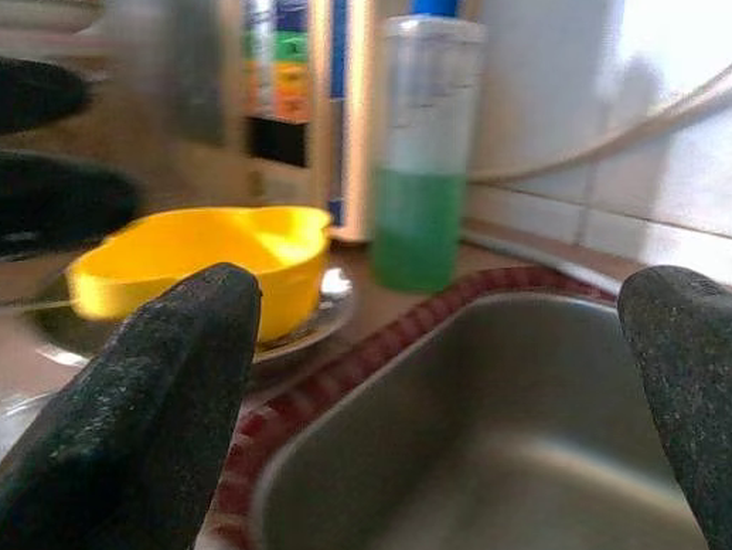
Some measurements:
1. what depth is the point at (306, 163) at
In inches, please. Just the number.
16.1
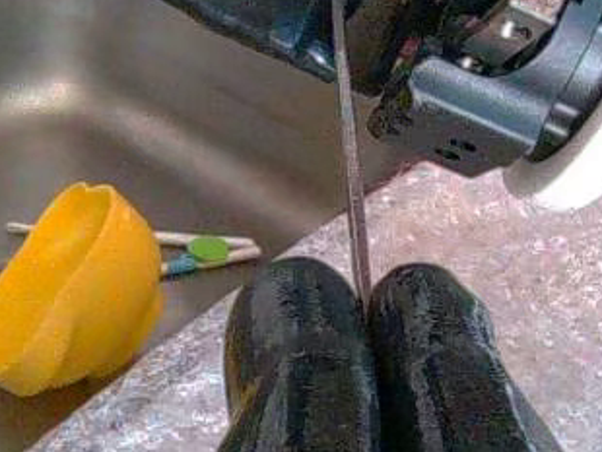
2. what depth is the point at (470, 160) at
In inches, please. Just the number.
6.6
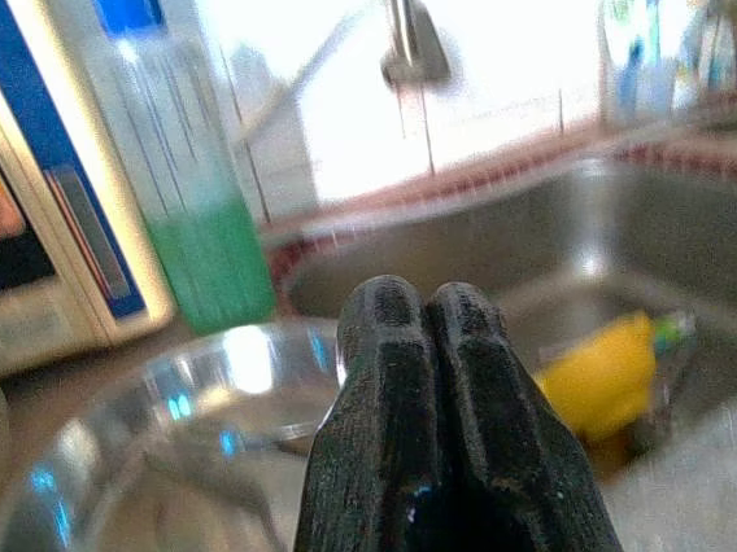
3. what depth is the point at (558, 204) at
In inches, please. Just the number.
21.8
